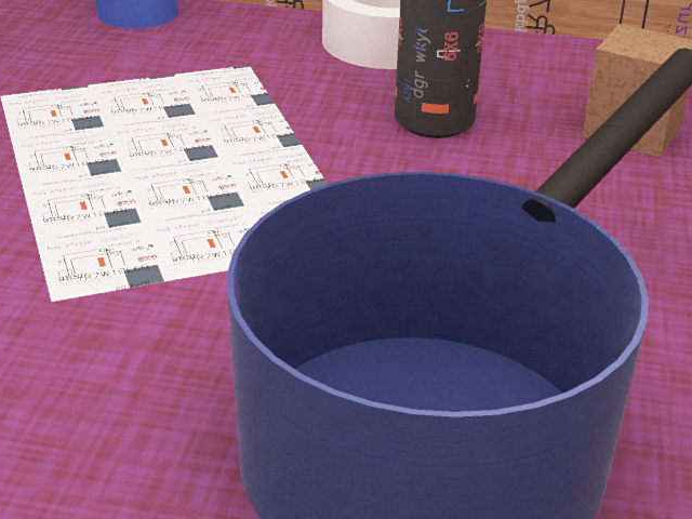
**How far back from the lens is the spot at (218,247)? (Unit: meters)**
Estimated at 0.781 m.

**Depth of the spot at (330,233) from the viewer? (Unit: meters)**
About 0.641 m from the camera.

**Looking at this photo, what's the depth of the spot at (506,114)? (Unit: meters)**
0.953 m.

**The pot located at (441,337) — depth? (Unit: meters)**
The depth is 0.697 m.

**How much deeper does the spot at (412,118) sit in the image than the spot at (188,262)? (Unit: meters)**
It's 0.141 m farther away.

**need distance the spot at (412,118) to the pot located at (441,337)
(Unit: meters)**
approx 0.262 m

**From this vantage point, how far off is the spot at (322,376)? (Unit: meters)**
Estimated at 0.666 m.

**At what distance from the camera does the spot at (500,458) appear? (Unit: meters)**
I'd estimate 0.494 m.

